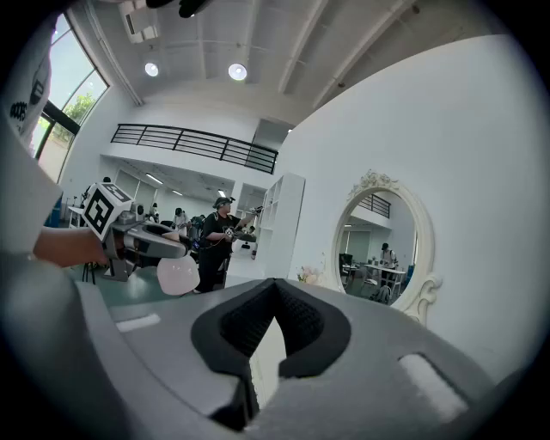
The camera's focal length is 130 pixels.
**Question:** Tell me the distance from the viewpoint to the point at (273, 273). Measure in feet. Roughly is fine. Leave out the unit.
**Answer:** 4

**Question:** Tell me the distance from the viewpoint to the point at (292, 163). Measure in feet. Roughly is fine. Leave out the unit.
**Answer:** 7

